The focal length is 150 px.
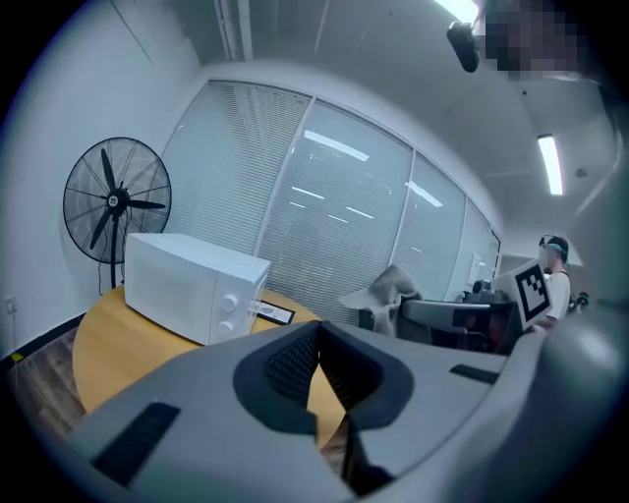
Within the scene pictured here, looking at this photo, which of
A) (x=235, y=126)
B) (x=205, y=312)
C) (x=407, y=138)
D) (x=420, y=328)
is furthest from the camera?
(x=407, y=138)

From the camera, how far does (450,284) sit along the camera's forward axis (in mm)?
1415

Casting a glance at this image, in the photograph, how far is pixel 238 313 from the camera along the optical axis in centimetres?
33.7

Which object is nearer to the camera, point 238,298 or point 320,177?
point 238,298

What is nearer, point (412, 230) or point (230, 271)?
point (230, 271)

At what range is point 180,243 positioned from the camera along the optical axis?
1.338 feet

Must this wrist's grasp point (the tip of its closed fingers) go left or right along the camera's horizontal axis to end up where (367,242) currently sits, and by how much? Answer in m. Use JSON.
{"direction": "right", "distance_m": 0.405}

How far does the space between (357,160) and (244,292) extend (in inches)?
48.58

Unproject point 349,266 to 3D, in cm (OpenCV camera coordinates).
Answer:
(26.4, 12.6, 115.1)

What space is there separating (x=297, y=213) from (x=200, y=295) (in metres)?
0.835

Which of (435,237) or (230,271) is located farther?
(435,237)

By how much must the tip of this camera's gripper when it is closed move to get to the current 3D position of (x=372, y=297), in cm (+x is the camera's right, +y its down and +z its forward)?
(7.1, 1.1, 8.2)

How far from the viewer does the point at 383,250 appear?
119.6cm

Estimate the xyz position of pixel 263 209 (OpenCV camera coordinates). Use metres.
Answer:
(-0.368, -0.292, 0.998)

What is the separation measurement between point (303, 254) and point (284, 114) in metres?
1.158

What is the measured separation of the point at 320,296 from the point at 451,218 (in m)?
1.689

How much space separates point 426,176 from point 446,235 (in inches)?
26.94

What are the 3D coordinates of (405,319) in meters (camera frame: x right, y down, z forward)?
(0.110, 0.085, 0.158)

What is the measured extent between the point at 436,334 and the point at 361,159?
1.298 metres

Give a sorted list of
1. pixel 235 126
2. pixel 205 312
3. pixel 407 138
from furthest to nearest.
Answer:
pixel 407 138
pixel 235 126
pixel 205 312

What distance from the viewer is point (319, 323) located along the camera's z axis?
10.5 centimetres

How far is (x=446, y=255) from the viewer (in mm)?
1357

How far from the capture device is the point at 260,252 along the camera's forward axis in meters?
1.022

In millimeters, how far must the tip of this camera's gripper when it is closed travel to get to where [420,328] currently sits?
125

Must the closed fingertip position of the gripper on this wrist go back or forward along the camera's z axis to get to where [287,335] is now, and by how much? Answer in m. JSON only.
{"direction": "back", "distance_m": 0.023}

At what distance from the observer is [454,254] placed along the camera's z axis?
1.384 meters

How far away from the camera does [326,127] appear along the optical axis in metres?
1.007
